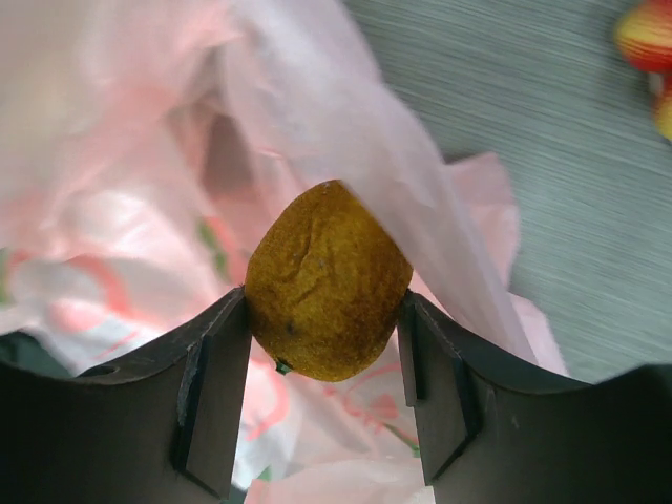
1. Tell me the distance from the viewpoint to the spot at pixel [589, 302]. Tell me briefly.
About 28 cm.
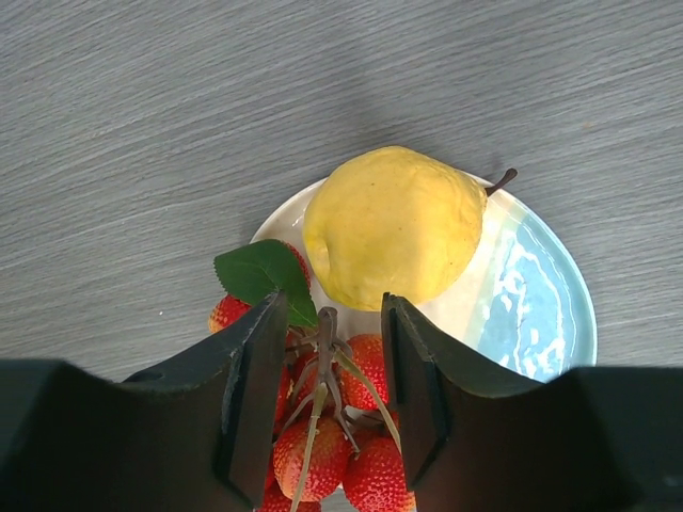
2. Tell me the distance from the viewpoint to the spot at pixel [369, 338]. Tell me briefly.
About 21 cm.
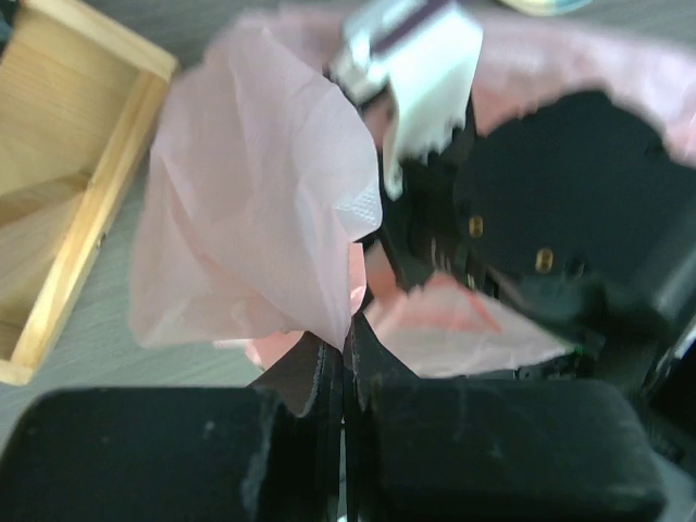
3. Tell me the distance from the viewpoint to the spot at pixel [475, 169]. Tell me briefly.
About 13 cm.
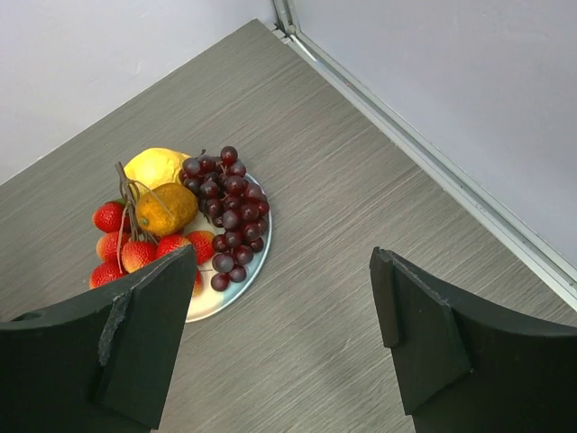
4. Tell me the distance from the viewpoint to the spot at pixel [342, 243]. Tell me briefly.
About 39 cm.
